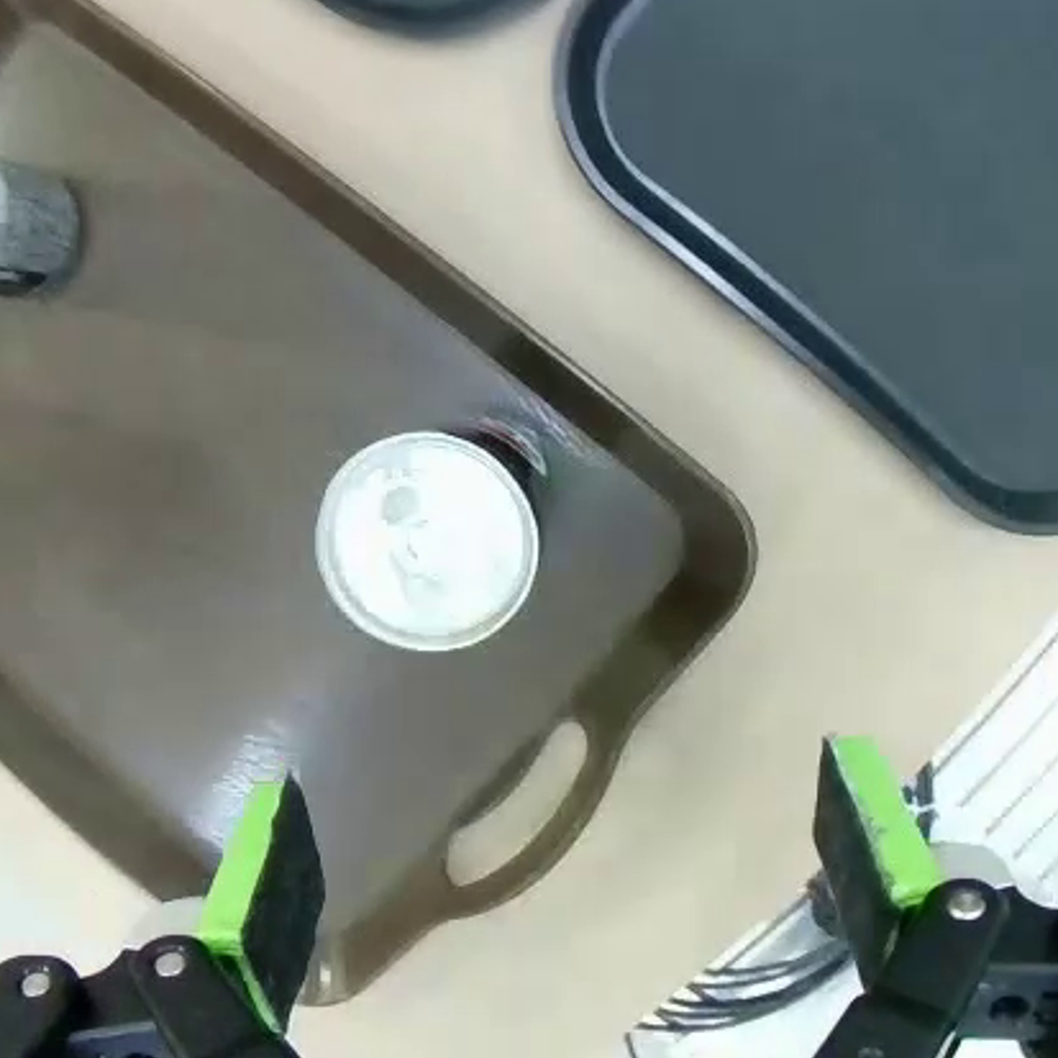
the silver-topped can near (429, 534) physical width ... 5.3 cm
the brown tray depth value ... 36.6 cm
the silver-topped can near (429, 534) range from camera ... 21.5 cm
